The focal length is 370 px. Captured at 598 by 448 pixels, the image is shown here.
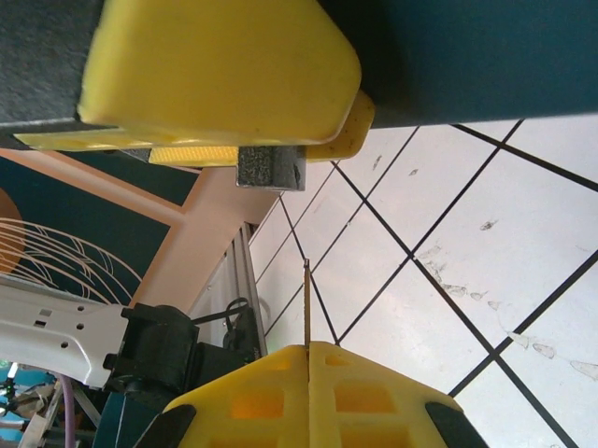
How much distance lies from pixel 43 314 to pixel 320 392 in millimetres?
351

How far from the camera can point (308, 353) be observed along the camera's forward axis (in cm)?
8.3

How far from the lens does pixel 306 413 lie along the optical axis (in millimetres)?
60

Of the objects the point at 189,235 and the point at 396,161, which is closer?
the point at 396,161

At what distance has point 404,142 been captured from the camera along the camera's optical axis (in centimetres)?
35.4

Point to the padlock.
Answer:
(272, 168)

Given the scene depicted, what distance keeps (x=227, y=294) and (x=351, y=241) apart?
298mm

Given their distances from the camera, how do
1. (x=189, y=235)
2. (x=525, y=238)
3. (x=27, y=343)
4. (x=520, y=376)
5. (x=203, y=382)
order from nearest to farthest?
(x=520, y=376) → (x=525, y=238) → (x=27, y=343) → (x=203, y=382) → (x=189, y=235)

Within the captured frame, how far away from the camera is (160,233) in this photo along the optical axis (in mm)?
654

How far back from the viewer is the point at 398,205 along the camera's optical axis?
1.058 ft

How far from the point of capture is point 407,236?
0.30m

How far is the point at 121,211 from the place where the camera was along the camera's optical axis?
619 millimetres

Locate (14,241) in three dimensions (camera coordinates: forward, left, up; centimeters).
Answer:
(60.2, 46.9, -2.2)

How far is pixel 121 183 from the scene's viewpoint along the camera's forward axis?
595 millimetres

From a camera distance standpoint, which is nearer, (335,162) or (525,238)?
(525,238)

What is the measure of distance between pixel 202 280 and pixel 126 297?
0.476ft

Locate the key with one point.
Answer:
[307,309]

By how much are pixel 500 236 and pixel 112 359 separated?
0.34 metres

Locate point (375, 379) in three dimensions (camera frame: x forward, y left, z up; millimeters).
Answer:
(71, -15, -29)
